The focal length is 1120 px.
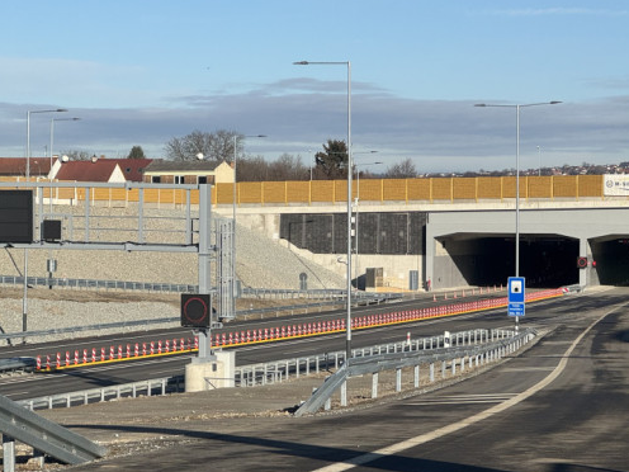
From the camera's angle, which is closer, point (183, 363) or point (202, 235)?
point (202, 235)

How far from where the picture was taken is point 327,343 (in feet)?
190

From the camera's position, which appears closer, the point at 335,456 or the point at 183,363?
the point at 335,456

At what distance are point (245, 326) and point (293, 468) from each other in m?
56.0

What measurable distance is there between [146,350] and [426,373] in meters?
18.8

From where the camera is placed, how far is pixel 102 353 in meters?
49.7

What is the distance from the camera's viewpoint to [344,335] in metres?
63.5

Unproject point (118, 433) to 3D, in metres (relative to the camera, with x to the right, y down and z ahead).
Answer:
(-2.98, 3.00, 17.31)

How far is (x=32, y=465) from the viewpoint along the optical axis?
12259mm

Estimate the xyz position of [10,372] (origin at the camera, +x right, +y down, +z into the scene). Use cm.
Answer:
(-1169, 525, 4404)

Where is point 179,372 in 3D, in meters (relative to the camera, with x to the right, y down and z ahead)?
(-5.23, 5.29, 43.99)

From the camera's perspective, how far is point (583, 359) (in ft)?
136

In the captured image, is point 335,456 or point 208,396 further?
point 208,396

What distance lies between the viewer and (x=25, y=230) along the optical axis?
122 ft

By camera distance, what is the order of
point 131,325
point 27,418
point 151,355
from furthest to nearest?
point 131,325
point 151,355
point 27,418

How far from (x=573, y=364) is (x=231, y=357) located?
38.3 ft

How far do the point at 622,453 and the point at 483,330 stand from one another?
4286 centimetres

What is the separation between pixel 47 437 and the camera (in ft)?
39.3

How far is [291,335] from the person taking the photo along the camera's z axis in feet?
206

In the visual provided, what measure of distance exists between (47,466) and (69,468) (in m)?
0.38

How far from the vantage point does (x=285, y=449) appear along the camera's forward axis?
13.9m

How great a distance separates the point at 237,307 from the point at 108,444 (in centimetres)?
6351

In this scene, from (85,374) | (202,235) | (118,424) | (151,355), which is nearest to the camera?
(118,424)
